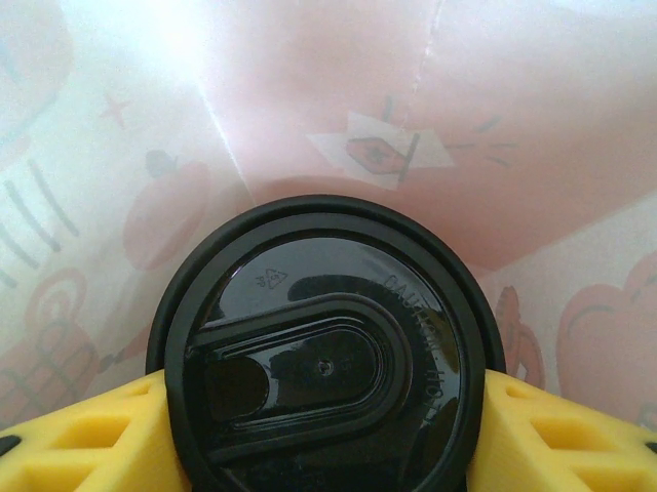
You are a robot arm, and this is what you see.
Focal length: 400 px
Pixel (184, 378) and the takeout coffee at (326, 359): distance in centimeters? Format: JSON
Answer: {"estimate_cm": 3.0}
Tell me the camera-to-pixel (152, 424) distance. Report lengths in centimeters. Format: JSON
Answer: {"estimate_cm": 7.3}
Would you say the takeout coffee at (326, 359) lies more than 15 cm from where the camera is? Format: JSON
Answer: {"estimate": false}
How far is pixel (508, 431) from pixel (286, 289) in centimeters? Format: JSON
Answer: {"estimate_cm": 5.0}
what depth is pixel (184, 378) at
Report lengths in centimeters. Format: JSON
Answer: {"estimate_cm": 8.1}
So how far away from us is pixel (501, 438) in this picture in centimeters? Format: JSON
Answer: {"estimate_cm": 7.5}
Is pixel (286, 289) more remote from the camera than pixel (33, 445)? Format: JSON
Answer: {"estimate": true}
